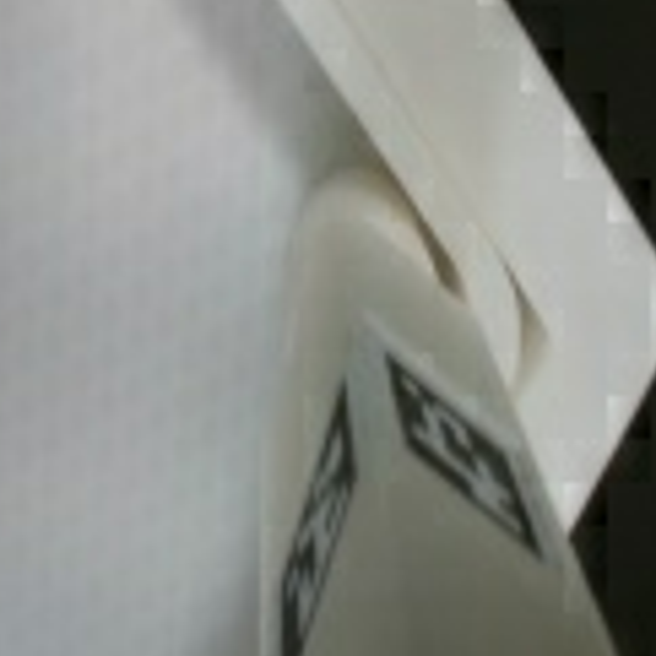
From the look of it, the surface at (328,219) is 17.0 cm from the camera.
Measured from the camera, the surface at (365,534) is 8.9 cm away.
The surface at (24,262) is at a depth of 19.0 cm.
Of the surface at (387,599) and the surface at (2,414), the one farther from the camera is the surface at (2,414).
For the surface at (468,252) versus the surface at (637,647), closer to the camera is the surface at (468,252).
From the surface at (2,414) to the surface at (387,599) it is 14.2 cm.
